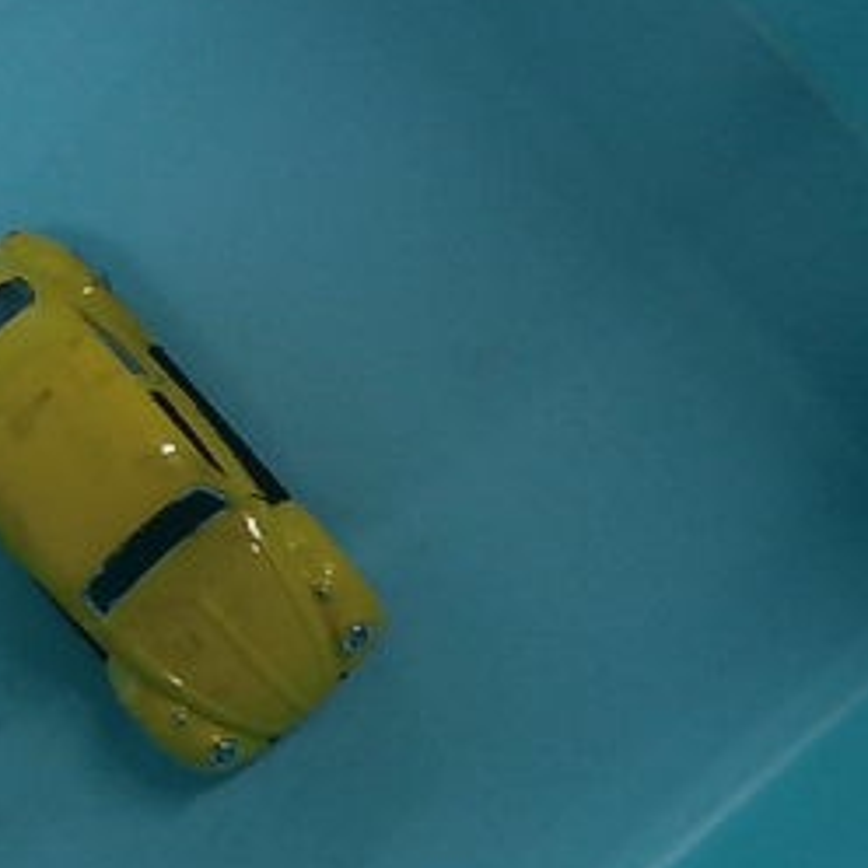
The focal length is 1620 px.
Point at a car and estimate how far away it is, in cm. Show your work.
Position in the image: (225, 610)
Edge pixels: (29, 572), (218, 416)
Size in the image = sqrt((218 - 29)^2 + (572 - 416)^2) = 245 px
Real size: about 4.6 cm
Depth = focal length * real size / size in the image = 1620 * 4.6 / 245 = 30.4 cm
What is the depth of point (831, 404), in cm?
30.9
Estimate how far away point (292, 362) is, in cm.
31.7
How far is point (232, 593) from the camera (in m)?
0.292
